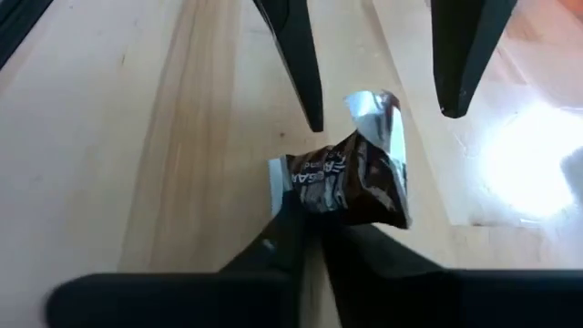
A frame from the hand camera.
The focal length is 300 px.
At what distance from the camera does the dark brown candy located at column 351, row 178 appear, in centimetres? Roughly is fine. -> 8cm
State how much farther from the camera the spot at pixel column 71, row 116 is than the spot at pixel column 142, row 261. (Unit: centimetres) Roughly is fine. -> 2cm
Tell me if the spot at pixel column 316, row 216 is nearer to the camera than 4cm. -> No
Between the spot at pixel column 292, row 37 and the dark brown candy located at column 351, row 178, what's the distance, in centimetres? Roughly is fine. -> 5cm
What's the z-distance of the spot at pixel column 292, row 37 from the camera, in centimetres? Roughly is fine. -> 9cm
Between the spot at pixel column 469, row 54 and the spot at pixel column 19, row 48, how far is it, in centimetres? Roughly is fine. -> 18cm
